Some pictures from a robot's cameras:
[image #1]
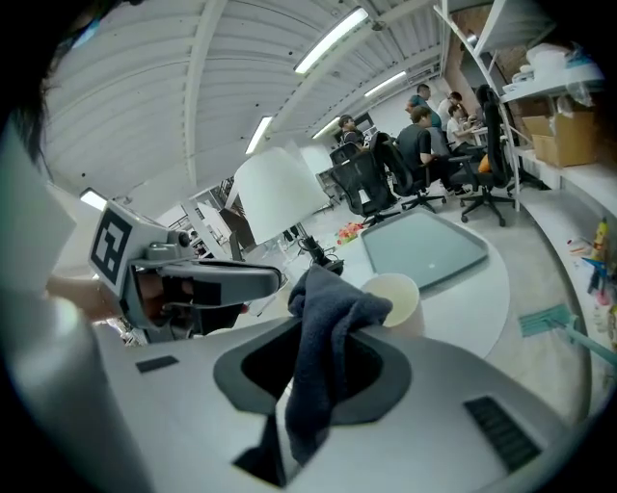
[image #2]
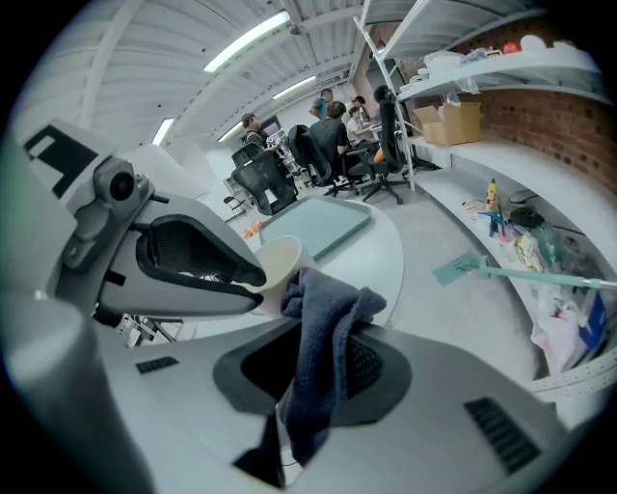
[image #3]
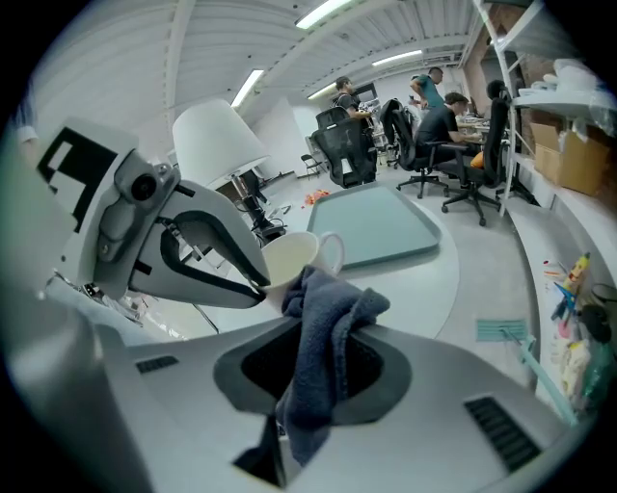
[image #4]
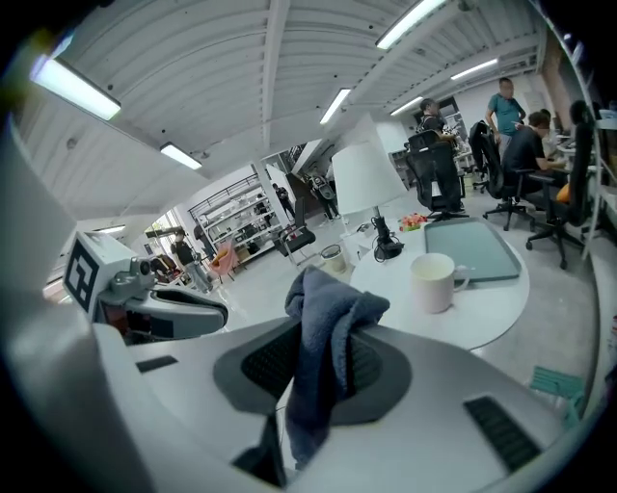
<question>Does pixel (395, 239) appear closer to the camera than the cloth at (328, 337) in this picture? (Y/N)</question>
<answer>N</answer>
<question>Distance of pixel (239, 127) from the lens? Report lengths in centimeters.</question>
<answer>Roughly 214.8 centimetres from the viewpoint.</answer>
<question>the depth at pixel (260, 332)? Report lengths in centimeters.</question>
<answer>Approximately 7.2 centimetres.</answer>
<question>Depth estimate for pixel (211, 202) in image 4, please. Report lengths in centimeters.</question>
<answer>392.6 centimetres.</answer>
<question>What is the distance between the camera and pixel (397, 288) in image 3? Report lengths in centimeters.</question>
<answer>About 16.4 centimetres from the camera.</answer>
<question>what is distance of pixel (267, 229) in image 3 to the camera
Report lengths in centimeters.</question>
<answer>Somewhere near 35.4 centimetres.</answer>
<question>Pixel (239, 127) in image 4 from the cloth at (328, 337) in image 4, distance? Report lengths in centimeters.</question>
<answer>Looks like 343.3 centimetres.</answer>
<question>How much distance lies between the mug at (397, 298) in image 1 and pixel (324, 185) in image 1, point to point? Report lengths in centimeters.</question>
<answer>Around 475.4 centimetres.</answer>
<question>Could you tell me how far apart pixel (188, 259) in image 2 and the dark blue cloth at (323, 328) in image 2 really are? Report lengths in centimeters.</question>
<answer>Around 11.9 centimetres, point to point.</answer>
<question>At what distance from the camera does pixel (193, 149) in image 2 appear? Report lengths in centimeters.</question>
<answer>Roughly 299.0 centimetres.</answer>
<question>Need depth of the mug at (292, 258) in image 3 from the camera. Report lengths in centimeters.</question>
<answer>That's 18.1 centimetres.</answer>
